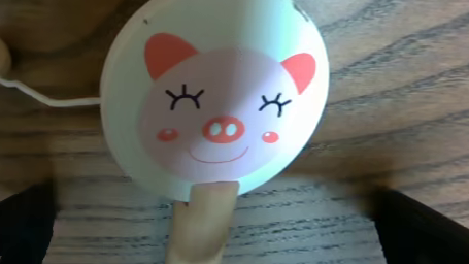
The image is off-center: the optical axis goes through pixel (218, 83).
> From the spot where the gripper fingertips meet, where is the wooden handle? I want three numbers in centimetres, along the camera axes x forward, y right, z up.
(-1.5, -0.3, -0.2)
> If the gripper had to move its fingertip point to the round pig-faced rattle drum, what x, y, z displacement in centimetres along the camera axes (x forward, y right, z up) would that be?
(-2.7, 0.1, 3.3)
